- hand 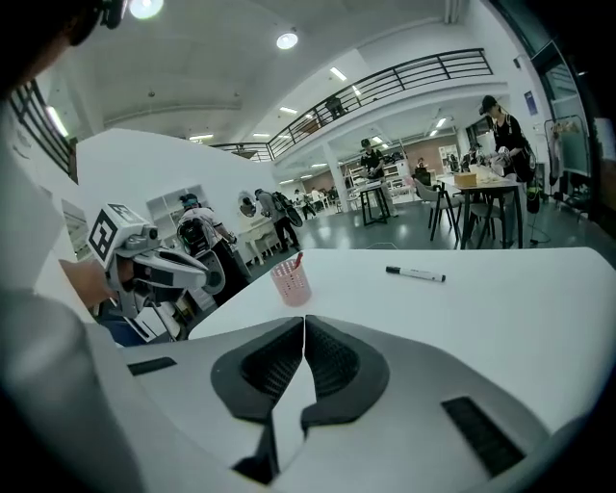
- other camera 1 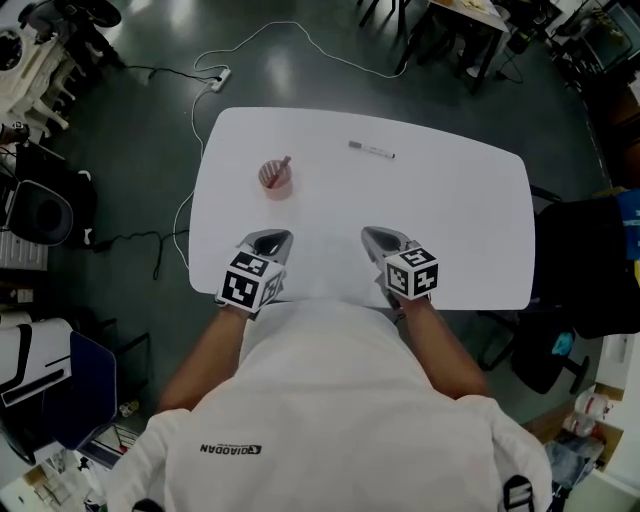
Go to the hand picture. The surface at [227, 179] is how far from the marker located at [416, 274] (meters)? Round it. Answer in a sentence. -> They're about 3.4 meters apart.
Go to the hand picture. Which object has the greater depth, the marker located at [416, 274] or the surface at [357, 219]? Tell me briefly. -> The surface at [357, 219].
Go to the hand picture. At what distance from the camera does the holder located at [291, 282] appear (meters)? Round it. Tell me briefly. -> Maybe 0.4 meters.
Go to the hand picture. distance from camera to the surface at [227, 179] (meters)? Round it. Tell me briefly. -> Estimated at 2.7 meters.
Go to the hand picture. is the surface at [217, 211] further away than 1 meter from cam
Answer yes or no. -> Yes
